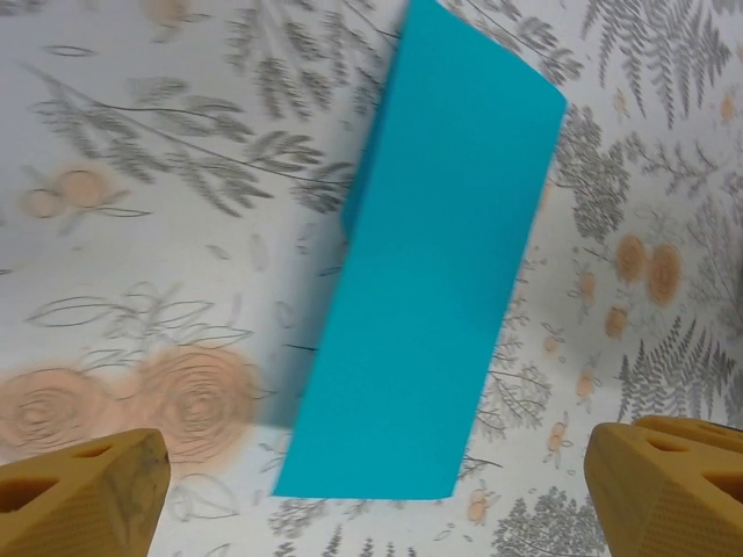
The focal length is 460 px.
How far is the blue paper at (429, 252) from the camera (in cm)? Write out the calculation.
Physical span: about 19.5 cm
Edges: (356, 497), (492, 42)
Apparent span = sqrt((492 - 356)^2 + (497 - 42)^2) = 475 px
Distance from the camera = focal length * physical span / apparent span = 460 * 19.5 / 475 = 18.9 cm
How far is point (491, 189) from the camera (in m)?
0.202
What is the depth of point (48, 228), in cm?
13.1
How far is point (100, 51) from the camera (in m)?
0.133
